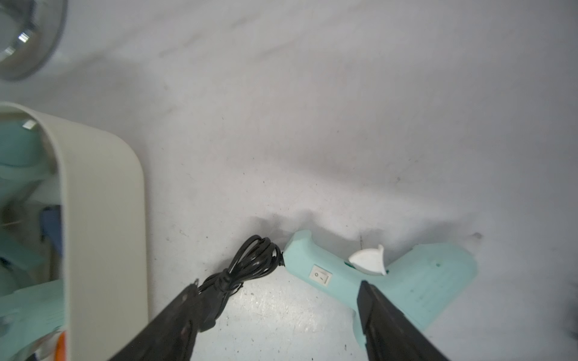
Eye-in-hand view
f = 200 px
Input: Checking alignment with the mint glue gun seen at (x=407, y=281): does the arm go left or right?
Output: That's right.
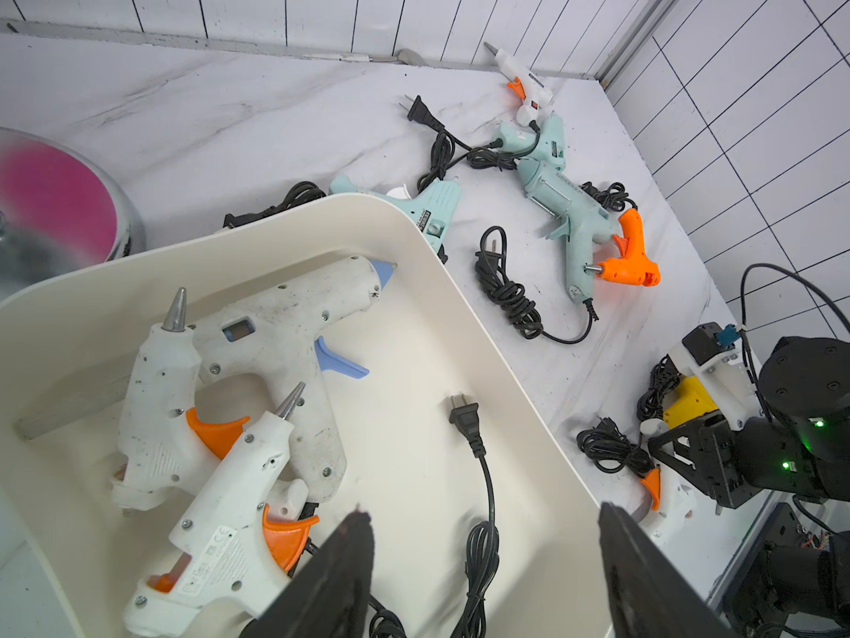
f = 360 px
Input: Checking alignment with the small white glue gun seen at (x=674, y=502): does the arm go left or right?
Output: That's right.
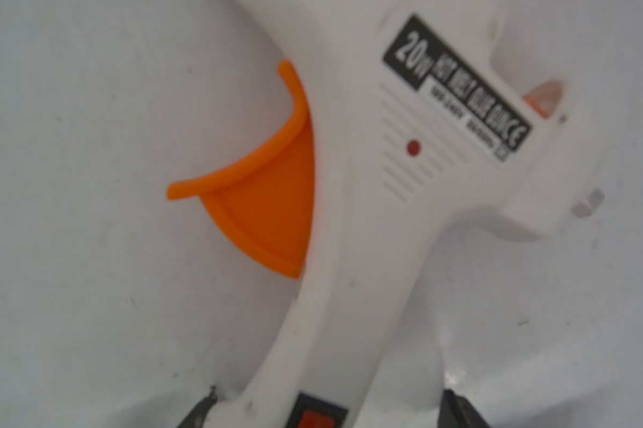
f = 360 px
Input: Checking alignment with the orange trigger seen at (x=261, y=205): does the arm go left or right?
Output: That's left.
